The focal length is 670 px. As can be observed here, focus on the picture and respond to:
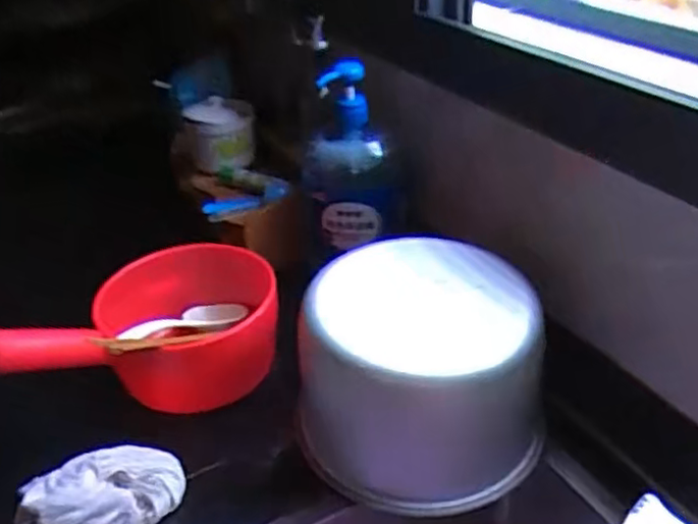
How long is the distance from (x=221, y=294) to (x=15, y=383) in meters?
1.304

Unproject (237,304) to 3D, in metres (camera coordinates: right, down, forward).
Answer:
(-0.126, 0.048, 0.770)

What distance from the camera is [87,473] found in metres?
0.560

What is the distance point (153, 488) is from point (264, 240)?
350mm

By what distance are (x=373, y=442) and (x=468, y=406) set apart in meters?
0.087

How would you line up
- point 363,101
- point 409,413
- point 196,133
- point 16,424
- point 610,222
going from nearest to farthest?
point 409,413 → point 610,222 → point 363,101 → point 196,133 → point 16,424

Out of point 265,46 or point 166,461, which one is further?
point 265,46

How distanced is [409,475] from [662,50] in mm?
551

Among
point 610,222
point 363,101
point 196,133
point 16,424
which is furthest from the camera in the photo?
point 16,424

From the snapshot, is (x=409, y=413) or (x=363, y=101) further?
(x=363, y=101)

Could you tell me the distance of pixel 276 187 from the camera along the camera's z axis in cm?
85.0

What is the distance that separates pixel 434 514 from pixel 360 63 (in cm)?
46.1

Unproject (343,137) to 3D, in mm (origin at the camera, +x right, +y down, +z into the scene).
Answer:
(-5, -136, 734)

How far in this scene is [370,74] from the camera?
78.5cm

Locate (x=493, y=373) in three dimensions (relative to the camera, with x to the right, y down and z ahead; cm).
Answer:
(10.9, 8.4, 50.5)

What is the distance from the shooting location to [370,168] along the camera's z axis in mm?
774

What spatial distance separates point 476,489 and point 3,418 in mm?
1659

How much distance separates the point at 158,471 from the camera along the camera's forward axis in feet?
1.933

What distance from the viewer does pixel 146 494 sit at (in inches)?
22.35

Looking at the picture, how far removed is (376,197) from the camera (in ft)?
2.525

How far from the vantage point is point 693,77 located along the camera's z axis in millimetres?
757

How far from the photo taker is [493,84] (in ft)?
2.334
